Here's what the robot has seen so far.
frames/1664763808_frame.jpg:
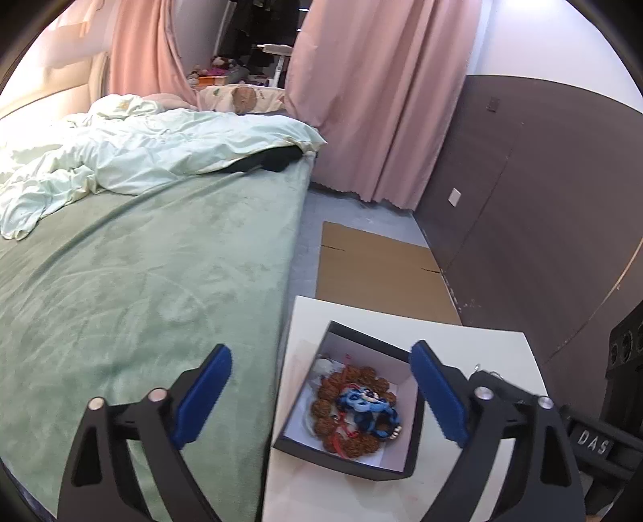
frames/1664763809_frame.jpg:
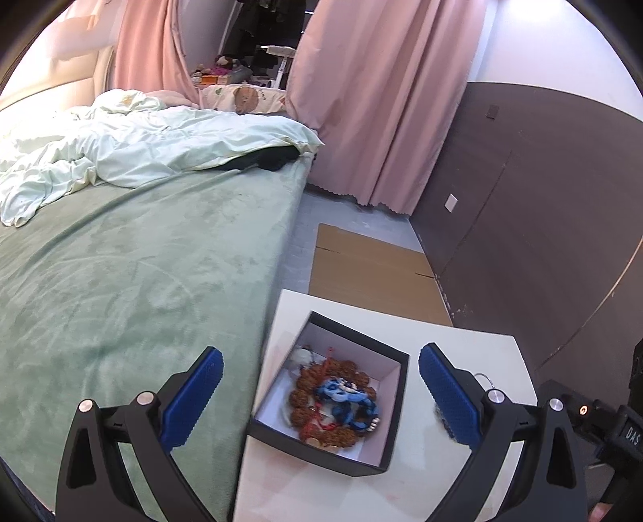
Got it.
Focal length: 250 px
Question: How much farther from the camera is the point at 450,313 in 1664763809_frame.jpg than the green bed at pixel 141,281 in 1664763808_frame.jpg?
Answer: 32.9 inches.

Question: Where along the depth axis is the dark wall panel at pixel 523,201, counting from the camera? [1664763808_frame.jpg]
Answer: About 28.6 inches.

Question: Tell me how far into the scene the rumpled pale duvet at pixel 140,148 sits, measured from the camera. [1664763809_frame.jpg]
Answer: About 16.8 inches.

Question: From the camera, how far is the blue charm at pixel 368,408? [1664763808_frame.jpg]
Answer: About 7.2 inches.

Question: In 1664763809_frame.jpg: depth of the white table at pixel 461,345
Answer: About 13.1 inches.

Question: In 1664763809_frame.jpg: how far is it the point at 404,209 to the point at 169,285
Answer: About 67.5 inches.

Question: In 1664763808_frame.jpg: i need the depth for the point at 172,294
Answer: About 10.7 inches.

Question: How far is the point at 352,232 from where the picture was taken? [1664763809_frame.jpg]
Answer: About 56.4 inches.

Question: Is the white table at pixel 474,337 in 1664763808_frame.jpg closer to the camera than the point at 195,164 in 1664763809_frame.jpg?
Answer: Yes.

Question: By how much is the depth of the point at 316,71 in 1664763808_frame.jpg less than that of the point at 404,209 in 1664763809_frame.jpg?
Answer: 26.0 inches.

